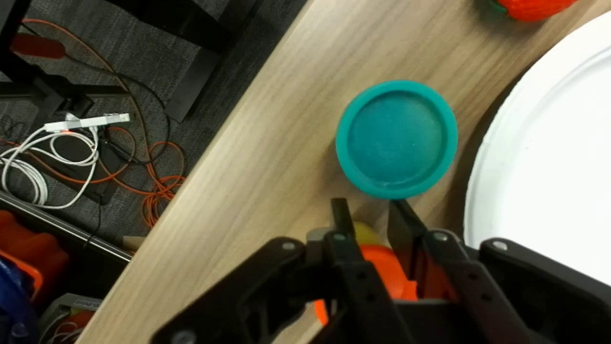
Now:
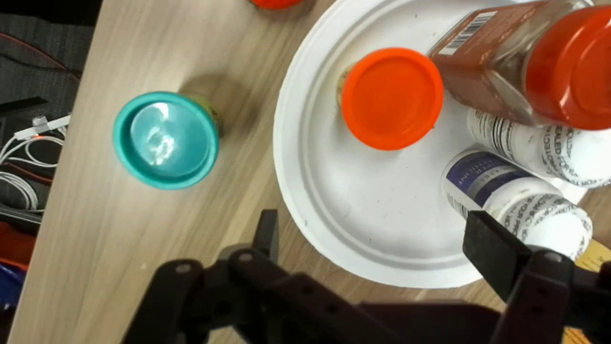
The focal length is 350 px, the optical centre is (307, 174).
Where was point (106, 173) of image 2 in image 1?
[256, 170]
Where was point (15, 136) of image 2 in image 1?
[44, 127]
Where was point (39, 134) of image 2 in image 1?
[69, 129]
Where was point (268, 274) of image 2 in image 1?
on the gripper
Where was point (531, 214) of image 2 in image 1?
out of view
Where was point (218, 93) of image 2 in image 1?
hidden
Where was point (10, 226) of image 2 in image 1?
[14, 217]
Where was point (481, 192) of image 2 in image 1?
out of view
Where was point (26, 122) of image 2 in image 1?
[59, 115]
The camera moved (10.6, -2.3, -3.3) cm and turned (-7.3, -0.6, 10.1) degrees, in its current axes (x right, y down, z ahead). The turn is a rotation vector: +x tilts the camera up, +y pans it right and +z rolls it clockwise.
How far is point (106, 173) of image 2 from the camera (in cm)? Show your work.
Same point in image 1: (256, 170)
Lens distortion: small
With the camera's turn undone = (256, 170) rotated by (7.3, 0.6, -10.1) degrees = (255, 134)
Disparity in x = 255 - 106 = 149 px
Pixels from centre = 255 - 307 = -52 px
Depth = (focal length × move right - pixels from centre × move ahead) / disparity = (350 × 10.6 - (-52) × (-3.3)) / 149 = (3710 - 171.6) / 149 = 3538.4 / 149 = 23.7 cm
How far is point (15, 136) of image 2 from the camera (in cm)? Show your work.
Same point in image 1: (44, 127)
Lens distortion: small
With the camera's turn undone = (44, 127) rotated by (7.3, 0.6, -10.1) degrees = (37, 129)
Disparity in x = 37 - 15 = 22 px
Pixels from centre = 37 - 307 = -270 px
Depth = (focal length × move right - pixels from centre × move ahead) / disparity = (350 × 10.6 - (-270) × (-3.3)) / 22 = (3710 - 891) / 22 = 2819 / 22 = 128.1 cm
